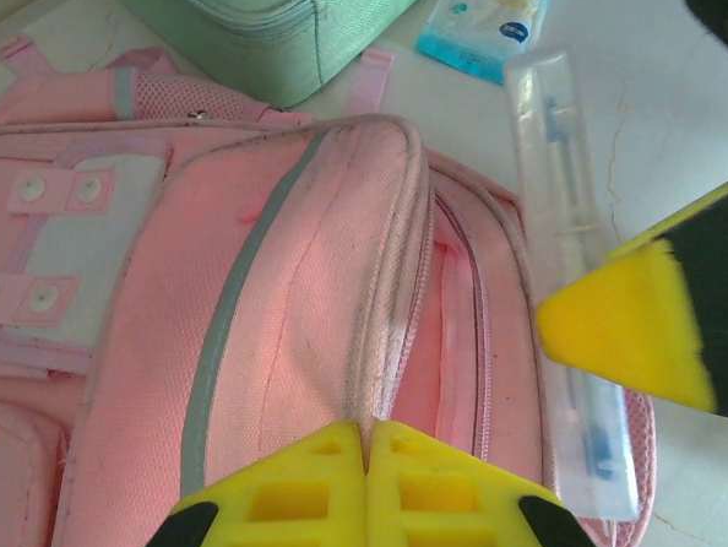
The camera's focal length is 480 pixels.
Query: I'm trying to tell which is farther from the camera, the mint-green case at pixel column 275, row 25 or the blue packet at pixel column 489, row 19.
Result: the blue packet
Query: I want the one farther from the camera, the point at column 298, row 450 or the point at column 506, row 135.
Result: the point at column 506, row 135
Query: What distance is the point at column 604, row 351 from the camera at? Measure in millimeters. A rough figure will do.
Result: 108 mm
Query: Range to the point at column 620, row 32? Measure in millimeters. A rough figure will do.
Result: 410 mm
